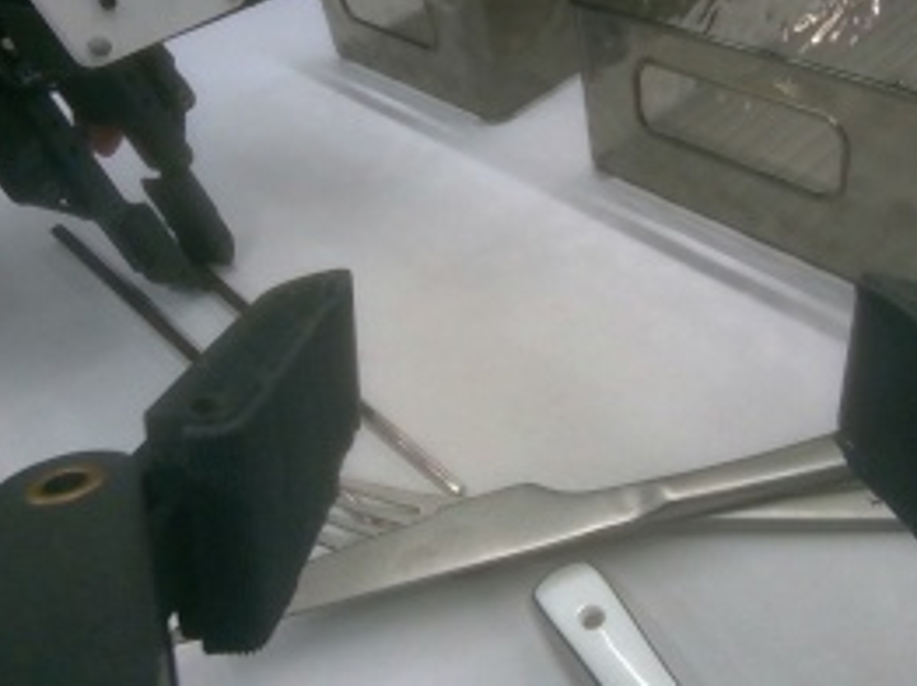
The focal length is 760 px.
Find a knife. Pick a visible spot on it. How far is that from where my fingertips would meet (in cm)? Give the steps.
Where the fingertips would meet: pixel (590, 310), depth ≈ 11.2 cm
Knife: pixel (579, 519), depth ≈ 19.3 cm
Forward = object depth − fingertip depth = 19.3 − 11.2 = 8.1 cm
Right of the fingertips ≈ 0.3 cm
Down from the fingertips ≈ 5.8 cm
Total distance = √(forward² + right² + down²) = √(8.1² + 0.3² + 5.8²) = 10.0 cm
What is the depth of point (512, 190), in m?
0.331
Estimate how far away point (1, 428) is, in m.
0.265
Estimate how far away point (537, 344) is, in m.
0.260
